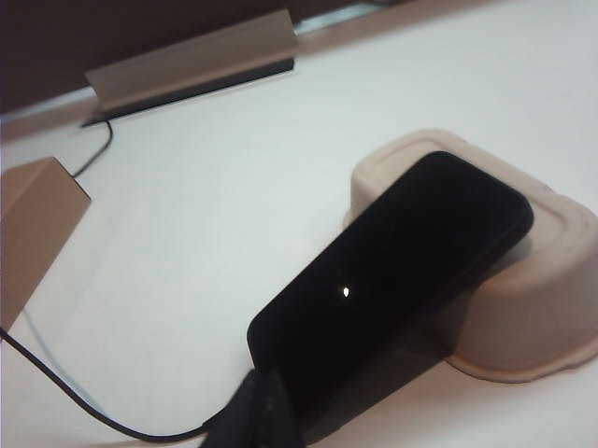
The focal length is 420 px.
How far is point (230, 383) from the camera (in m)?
0.26
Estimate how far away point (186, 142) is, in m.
0.54
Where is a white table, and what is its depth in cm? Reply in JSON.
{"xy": [234, 186], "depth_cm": 43.2}
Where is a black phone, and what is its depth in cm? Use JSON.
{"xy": [392, 279], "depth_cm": 21.7}
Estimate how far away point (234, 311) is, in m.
0.31
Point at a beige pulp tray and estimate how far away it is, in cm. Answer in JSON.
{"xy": [533, 318], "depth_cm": 20.5}
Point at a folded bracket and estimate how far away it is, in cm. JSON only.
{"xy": [188, 66], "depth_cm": 71.6}
